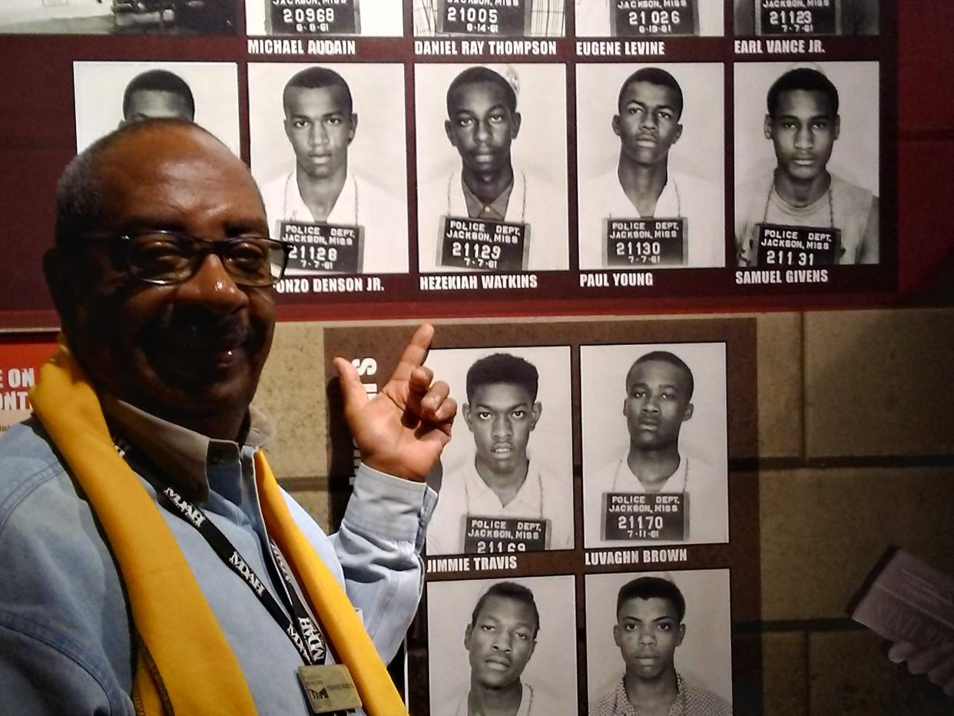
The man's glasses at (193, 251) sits 98.5 cm from the camera.
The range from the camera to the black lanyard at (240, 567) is 99.9 cm.
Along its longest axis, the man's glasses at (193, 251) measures 15.6 cm.
